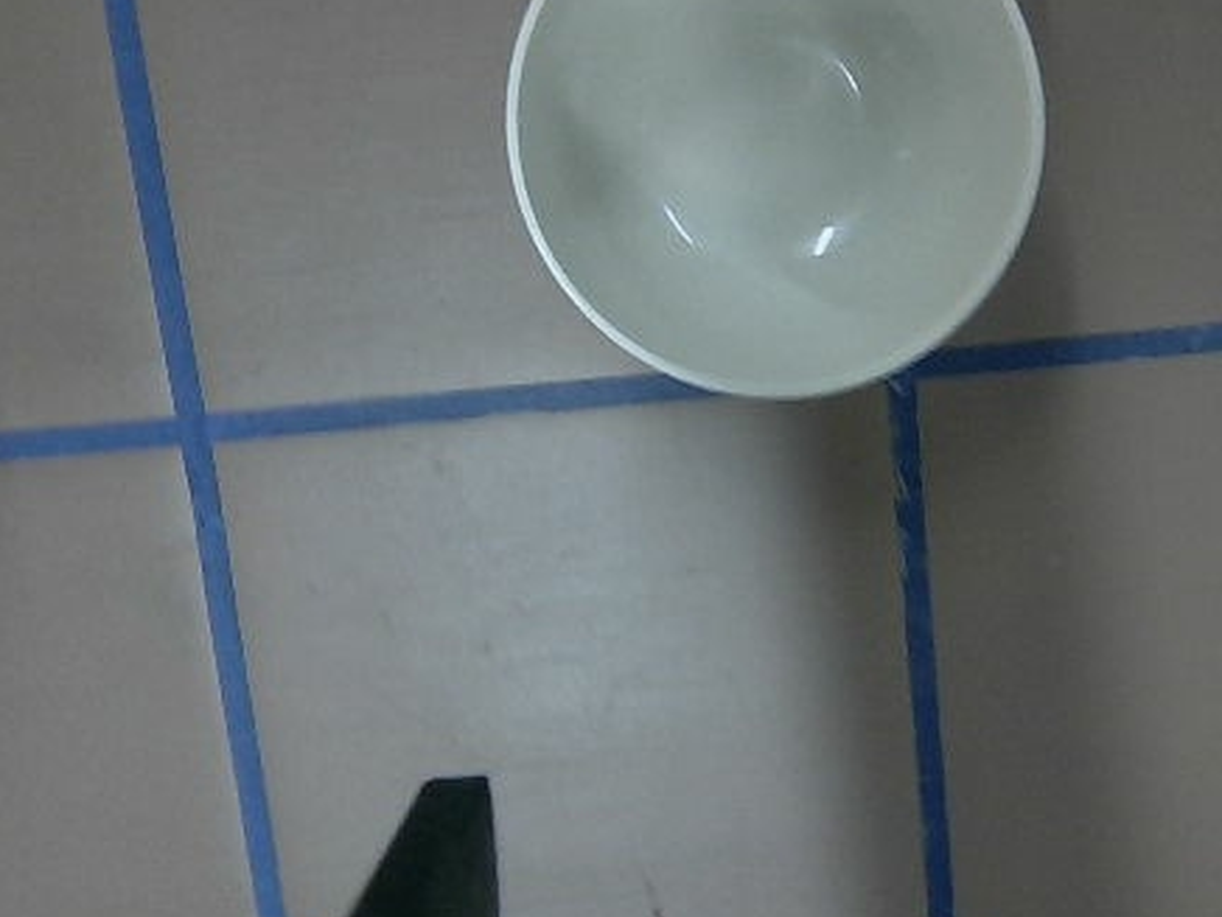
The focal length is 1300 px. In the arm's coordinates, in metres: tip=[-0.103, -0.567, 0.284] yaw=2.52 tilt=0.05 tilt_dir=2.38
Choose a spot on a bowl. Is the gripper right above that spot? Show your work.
Bowl: at (780, 93)
Where the gripper would land: (788, 399)
Gap right in the image ≈ 0.000 m
Gap up in the image ≈ 0.102 m
Image right, in the arm's axes = (cos(yaw), sin(yaw)) = (cos(2.52), sin(2.52)) = (-0.813, 0.582)
Image up, in the arm's axes = (-sin(yaw), cos(yaw)) = (-0.582, -0.813)
Move = gap right × image right + gap up × image up = 0.000 × (-0.813, 0.582) + 0.102 × (-0.582, -0.813) = (-0.059, -0.083) m
Target = tip + move = (-0.103, -0.567) + (-0.059, -0.083) = (-0.162, -0.650) m
Distance to move = √((-0.059)² + (-0.083)²) = 0.102 m
Lined up (within 0.02 m)? 0.102 ≥ 0.02, so no
